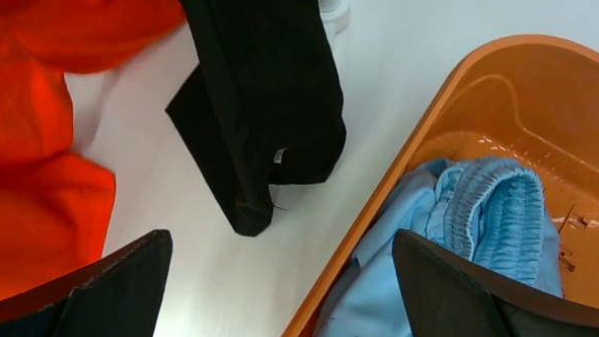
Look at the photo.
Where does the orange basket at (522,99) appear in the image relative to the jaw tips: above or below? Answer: above
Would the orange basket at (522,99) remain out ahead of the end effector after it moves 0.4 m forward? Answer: no
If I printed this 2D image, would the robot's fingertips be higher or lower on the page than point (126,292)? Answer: higher
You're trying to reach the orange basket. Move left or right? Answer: right
